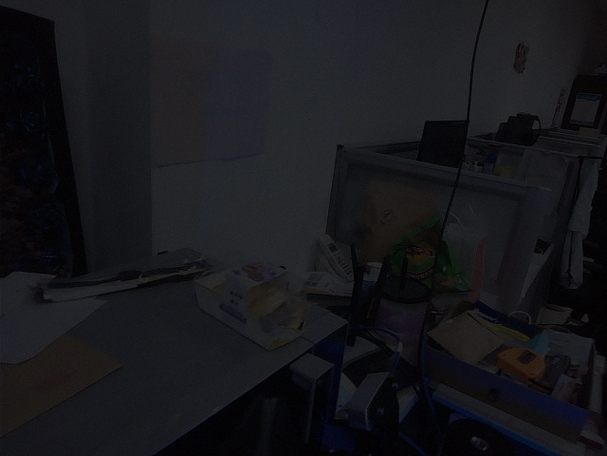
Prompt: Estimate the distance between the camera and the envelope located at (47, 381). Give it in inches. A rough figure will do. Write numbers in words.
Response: Fifteen inches

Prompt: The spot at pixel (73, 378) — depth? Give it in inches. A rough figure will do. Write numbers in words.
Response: Fifteen inches

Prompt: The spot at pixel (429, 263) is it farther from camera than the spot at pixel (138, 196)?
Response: Yep

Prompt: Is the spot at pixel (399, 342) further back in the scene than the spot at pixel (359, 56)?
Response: Nope

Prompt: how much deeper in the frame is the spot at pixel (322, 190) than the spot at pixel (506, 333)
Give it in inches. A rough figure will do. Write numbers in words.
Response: Eleven inches

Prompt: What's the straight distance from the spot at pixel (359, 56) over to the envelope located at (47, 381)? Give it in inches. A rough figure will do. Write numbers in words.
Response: Fifty-two inches

